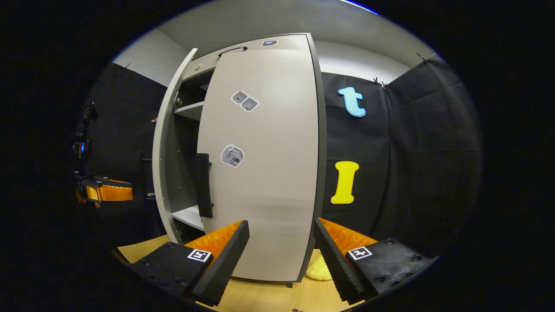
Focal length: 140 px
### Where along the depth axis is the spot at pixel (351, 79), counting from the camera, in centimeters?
The depth is 81.4 cm.

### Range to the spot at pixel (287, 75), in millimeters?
I'd estimate 272 mm.

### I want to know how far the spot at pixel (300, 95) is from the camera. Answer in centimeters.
Approximately 27.0 cm.

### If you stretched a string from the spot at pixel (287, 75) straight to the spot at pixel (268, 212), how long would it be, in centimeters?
35.6 cm or so.

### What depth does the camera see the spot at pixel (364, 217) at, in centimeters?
That's 80.5 cm.

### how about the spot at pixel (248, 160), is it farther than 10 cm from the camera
yep

